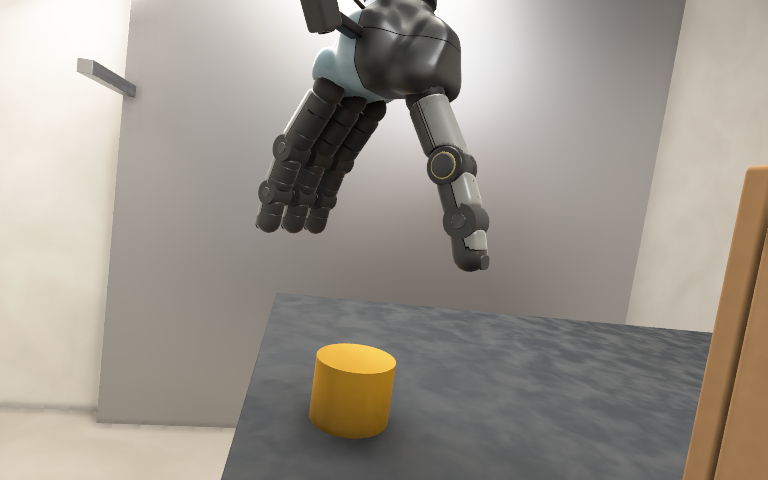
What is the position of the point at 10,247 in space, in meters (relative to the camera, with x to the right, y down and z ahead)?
(-1.341, 0.027, 1.578)

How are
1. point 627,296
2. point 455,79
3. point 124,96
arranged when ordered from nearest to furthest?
point 455,79
point 124,96
point 627,296

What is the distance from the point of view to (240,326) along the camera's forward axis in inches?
65.36

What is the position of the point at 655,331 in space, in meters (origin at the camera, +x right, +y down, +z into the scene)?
(0.570, 0.192, 0.923)

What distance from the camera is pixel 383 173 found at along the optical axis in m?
1.69

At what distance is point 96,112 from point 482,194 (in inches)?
57.72

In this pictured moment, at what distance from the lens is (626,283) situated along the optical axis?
1926 mm

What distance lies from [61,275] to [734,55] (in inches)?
116.73

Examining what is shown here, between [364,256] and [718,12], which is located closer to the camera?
[364,256]

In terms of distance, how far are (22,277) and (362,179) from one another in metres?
1.29

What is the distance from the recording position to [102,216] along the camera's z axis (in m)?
1.62

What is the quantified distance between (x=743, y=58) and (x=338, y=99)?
2.46 meters

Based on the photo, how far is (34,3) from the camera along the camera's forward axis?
1.51 metres

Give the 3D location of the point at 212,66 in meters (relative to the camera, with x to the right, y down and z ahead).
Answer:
(-0.602, -0.609, 1.544)

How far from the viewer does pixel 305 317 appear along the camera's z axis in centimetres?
67.9

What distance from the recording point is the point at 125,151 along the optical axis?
152.6 centimetres

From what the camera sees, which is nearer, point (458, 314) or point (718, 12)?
point (458, 314)

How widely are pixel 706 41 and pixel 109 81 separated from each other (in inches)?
94.01

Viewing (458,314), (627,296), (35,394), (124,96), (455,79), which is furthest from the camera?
(627,296)

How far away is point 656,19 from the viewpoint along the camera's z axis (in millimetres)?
1813

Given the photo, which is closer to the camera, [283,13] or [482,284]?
[283,13]

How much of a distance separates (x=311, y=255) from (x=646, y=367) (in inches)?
48.22

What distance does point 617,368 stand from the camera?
63.6 centimetres
